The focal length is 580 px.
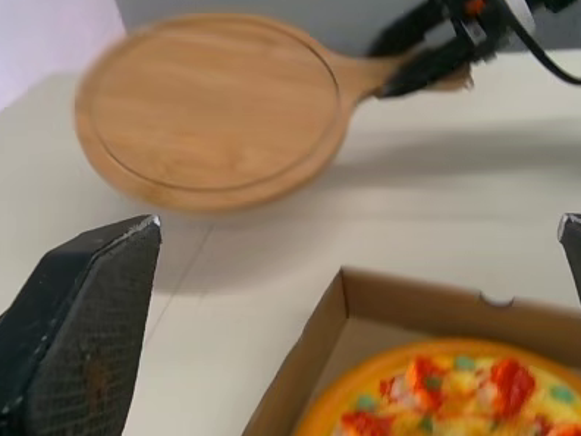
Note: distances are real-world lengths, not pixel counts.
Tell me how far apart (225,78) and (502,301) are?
235 millimetres

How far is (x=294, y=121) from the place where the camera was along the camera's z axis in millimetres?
384

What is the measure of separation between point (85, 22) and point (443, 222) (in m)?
0.694

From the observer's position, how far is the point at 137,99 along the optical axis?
394mm

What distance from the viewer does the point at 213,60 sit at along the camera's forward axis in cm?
41.2

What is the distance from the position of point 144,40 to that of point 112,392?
1.258 feet

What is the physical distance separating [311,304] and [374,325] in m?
0.045

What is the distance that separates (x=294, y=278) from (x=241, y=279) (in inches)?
1.48

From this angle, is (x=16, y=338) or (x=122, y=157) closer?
(x=16, y=338)

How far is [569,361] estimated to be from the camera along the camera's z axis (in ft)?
1.012

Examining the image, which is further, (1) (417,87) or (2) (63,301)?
(1) (417,87)

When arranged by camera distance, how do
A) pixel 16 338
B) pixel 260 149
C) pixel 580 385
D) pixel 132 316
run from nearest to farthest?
pixel 16 338 → pixel 132 316 → pixel 580 385 → pixel 260 149

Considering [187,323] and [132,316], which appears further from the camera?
[187,323]

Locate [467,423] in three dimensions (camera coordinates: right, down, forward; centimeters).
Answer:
(8.2, 9.5, 27.3)

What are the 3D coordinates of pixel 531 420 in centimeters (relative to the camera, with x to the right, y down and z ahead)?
(11.1, 9.3, 26.8)

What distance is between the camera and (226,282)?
41.0cm

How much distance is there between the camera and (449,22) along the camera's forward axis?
14.80 inches

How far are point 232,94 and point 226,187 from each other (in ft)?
0.263

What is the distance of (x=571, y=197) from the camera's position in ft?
1.392

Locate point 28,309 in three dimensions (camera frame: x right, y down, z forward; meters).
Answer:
(-0.030, 0.010, 0.068)

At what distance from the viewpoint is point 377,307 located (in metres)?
0.351

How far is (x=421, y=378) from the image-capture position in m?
0.298

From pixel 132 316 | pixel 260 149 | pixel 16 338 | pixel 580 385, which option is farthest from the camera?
pixel 260 149
